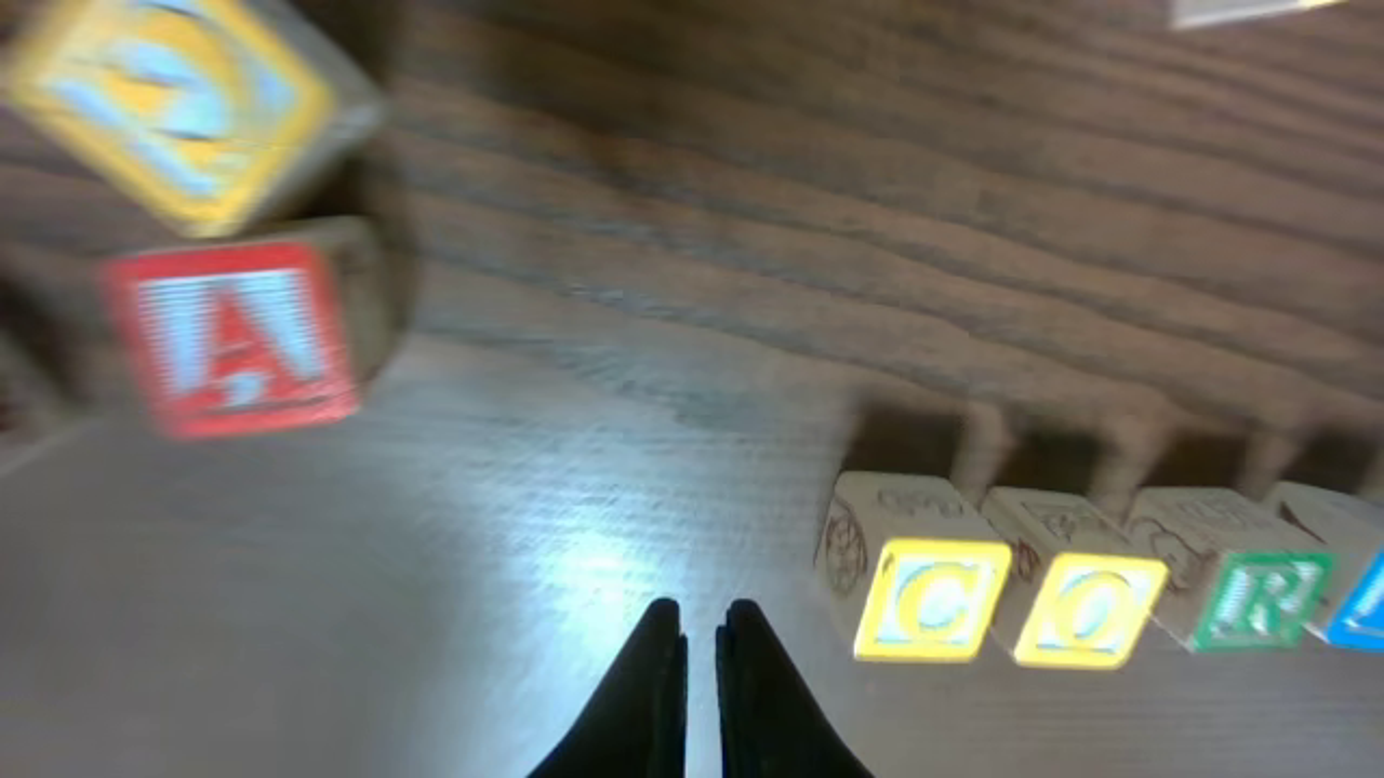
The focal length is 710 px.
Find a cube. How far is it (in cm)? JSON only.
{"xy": [911, 552], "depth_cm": 14.4}
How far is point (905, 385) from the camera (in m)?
0.16
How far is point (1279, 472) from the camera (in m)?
0.19
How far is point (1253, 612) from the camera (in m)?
0.17
